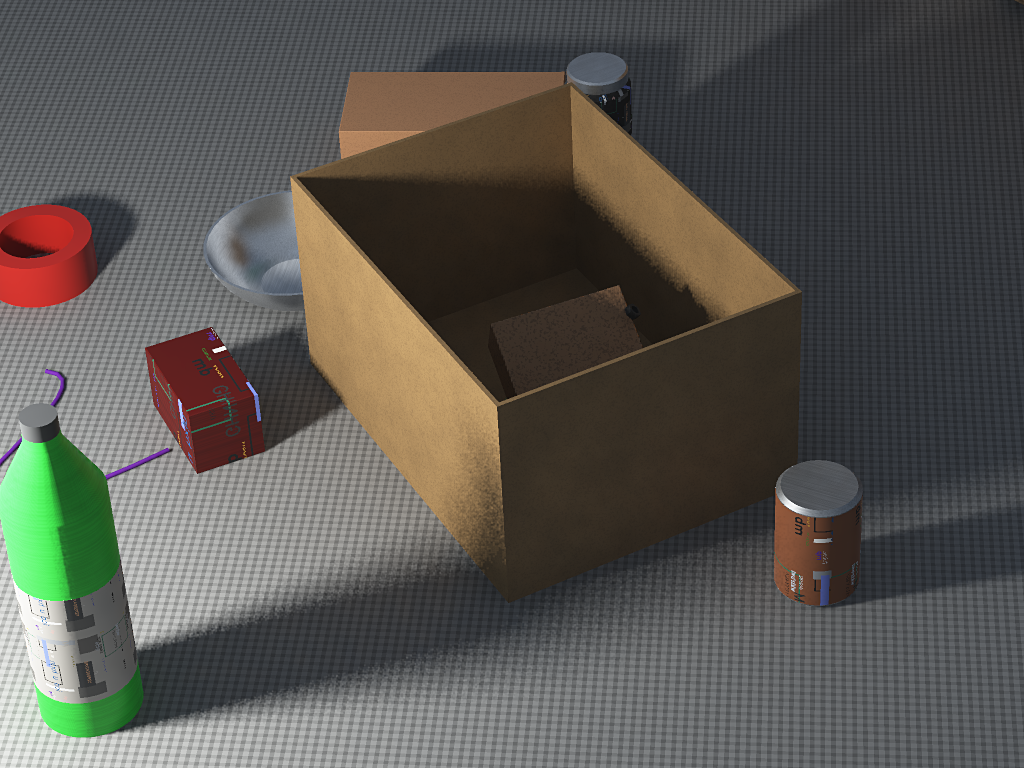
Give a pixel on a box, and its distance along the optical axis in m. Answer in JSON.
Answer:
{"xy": [205, 400], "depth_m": 2.599}

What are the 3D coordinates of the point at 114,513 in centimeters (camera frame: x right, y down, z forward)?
(-36.4, 11.8, 258.6)

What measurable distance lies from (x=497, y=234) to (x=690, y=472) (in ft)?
1.301

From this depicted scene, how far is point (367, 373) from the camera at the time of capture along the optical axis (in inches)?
102.52

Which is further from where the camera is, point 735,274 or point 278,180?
point 278,180

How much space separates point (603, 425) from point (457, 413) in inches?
4.96

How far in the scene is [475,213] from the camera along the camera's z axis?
2744 mm

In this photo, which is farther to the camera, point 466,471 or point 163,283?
point 163,283

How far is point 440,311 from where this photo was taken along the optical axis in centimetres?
279.0

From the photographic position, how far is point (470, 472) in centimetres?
244.4

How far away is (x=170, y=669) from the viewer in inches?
95.35

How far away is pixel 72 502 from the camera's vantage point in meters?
2.220

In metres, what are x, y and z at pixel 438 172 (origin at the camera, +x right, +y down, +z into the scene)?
(-0.070, -0.201, 2.693)

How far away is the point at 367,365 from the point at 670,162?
1.792 feet

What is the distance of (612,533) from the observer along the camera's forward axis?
2487mm

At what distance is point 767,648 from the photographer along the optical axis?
2.411 m

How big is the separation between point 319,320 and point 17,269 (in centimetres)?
34.2
